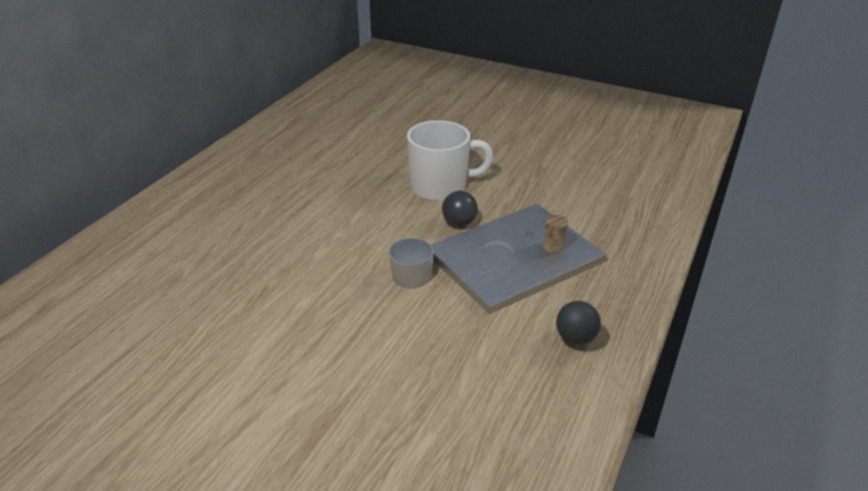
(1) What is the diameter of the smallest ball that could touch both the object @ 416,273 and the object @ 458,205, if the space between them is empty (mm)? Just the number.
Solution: 68
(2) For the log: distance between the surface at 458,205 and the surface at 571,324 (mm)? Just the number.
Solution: 219
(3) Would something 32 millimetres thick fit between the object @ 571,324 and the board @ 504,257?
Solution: yes
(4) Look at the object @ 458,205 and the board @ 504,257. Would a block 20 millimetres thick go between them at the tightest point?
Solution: no
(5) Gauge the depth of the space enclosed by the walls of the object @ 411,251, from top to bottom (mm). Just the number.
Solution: 32
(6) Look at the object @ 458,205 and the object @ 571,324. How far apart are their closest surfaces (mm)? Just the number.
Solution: 180
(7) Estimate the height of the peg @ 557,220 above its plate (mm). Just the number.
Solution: 35
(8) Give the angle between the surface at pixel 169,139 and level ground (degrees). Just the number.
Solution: 90
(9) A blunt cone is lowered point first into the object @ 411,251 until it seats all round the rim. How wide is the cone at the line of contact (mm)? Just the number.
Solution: 45
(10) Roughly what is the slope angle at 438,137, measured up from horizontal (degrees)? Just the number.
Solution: 88
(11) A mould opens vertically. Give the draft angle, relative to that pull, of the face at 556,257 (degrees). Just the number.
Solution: 88
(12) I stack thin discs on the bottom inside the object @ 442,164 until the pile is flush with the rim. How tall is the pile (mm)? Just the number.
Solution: 63
